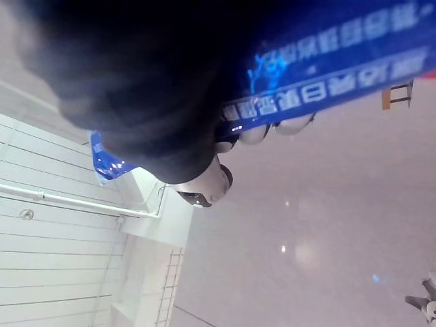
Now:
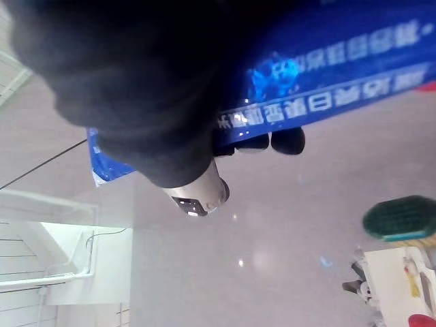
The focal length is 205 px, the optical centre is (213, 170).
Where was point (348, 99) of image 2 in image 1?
moved
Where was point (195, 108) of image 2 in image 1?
on the gripper
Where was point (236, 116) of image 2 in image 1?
moved
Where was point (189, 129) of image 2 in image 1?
on the gripper
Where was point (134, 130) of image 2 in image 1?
on the gripper
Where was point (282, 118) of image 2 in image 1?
moved
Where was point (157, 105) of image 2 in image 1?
on the gripper
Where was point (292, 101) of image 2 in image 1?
moved
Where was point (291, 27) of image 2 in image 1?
on the gripper
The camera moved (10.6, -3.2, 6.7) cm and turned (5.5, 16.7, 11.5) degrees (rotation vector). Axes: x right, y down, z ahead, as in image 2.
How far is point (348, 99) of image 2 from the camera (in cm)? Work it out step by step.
Match in image 1: it moved, so can't triangulate
Depth by eye ≈ 7.5 cm
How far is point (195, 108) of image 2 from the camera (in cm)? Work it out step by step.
Match in image 1: it moves with the camera, so can't triangulate
Depth by eye ≈ 6.2 cm
